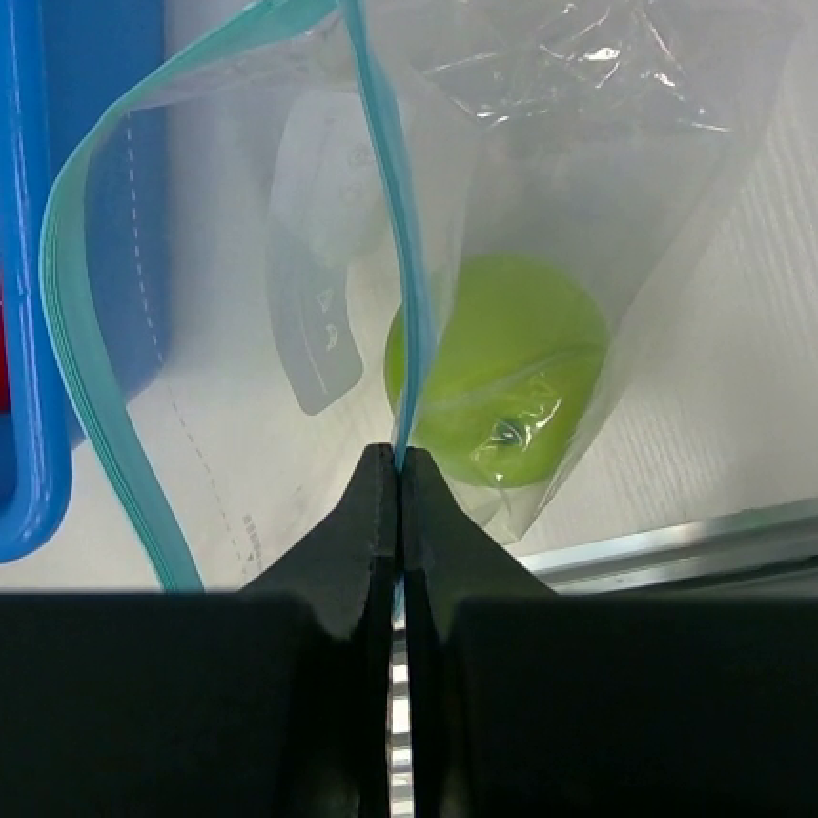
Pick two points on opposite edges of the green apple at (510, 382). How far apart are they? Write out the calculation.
Actual span ~ 8.2 cm
Edge pixels: (479, 485), (547, 265)
Span in pixels = sqrt((547 - 479)**2 + (485 - 265)**2) = 230 px
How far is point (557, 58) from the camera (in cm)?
28.2
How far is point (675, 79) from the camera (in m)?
0.276
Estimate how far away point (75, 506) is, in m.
0.400
